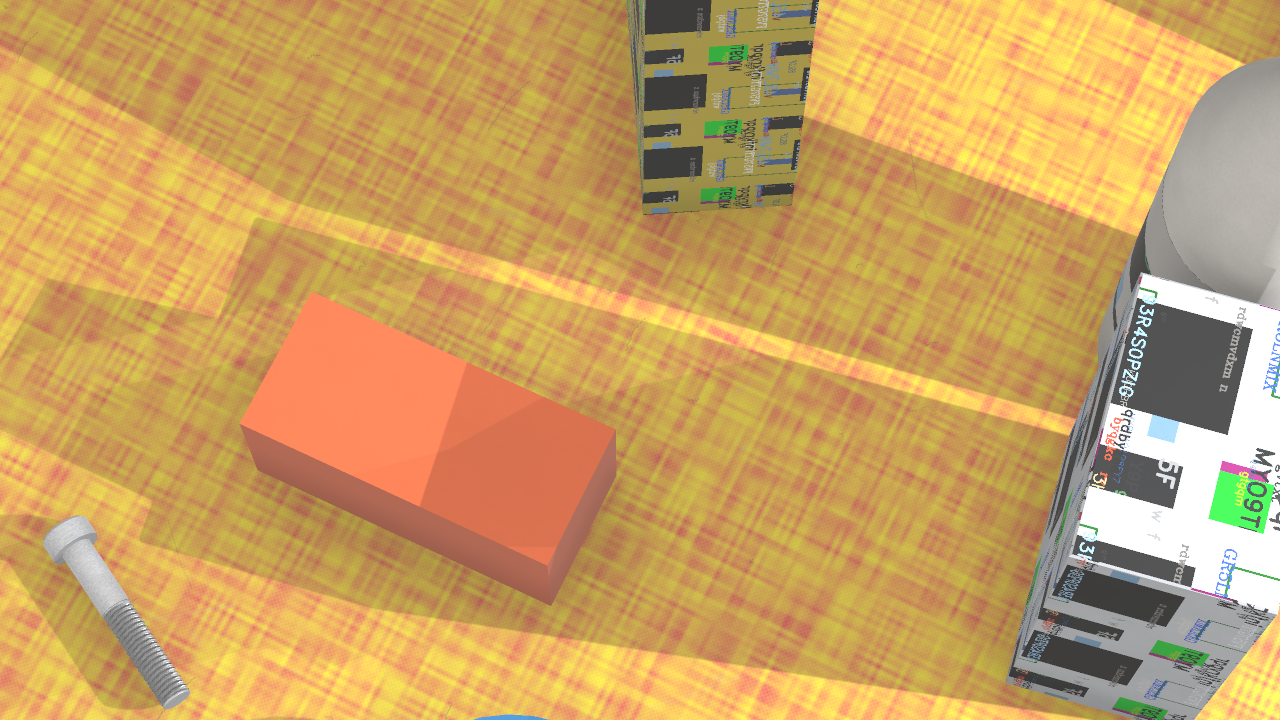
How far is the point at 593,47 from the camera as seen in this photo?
47.26 inches

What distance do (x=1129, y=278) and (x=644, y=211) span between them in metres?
0.196

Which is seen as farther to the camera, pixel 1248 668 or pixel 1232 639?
pixel 1248 668

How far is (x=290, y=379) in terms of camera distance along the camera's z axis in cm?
109.5

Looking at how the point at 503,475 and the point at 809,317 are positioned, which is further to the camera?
the point at 809,317

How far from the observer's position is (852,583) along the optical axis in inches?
44.40

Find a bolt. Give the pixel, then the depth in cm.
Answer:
(115,607), 110.9 cm

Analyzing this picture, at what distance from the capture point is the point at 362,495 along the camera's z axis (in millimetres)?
1103

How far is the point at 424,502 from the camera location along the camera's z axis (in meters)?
1.080

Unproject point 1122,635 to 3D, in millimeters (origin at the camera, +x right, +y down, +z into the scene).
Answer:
(161, 92, 1016)

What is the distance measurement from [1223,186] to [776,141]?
20.6cm

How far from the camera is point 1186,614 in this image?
0.974 m

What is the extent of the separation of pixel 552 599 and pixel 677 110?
18.7 cm

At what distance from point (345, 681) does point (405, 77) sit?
0.243 meters

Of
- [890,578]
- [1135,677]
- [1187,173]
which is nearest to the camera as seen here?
[1187,173]

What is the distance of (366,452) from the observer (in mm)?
1086

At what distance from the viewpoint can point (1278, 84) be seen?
938 millimetres

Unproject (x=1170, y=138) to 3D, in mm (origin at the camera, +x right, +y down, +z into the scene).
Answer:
(207, -87, 1188)
